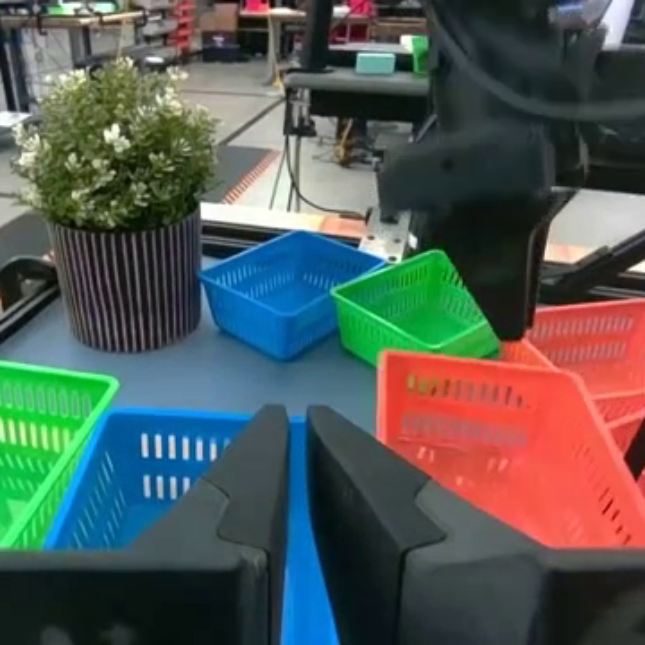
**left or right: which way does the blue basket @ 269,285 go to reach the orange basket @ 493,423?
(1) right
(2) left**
(1)

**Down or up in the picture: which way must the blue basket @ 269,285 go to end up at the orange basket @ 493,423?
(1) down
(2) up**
(1)

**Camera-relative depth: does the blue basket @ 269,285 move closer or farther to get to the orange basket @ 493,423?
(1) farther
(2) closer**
(2)

